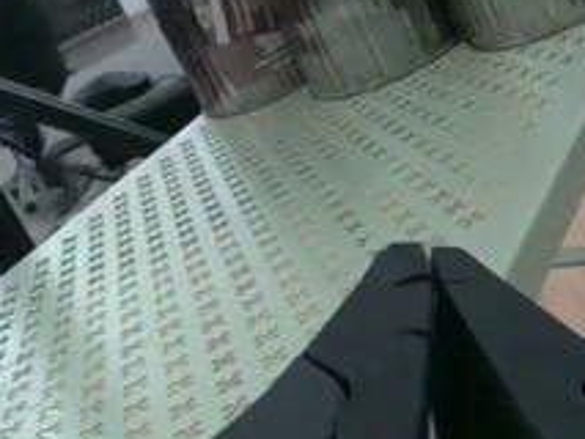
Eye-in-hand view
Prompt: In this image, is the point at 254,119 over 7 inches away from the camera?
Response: yes

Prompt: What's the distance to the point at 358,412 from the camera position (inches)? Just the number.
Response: 2.6

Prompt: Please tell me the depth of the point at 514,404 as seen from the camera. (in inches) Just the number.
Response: 2.7

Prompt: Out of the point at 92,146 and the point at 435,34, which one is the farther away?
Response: point at 92,146

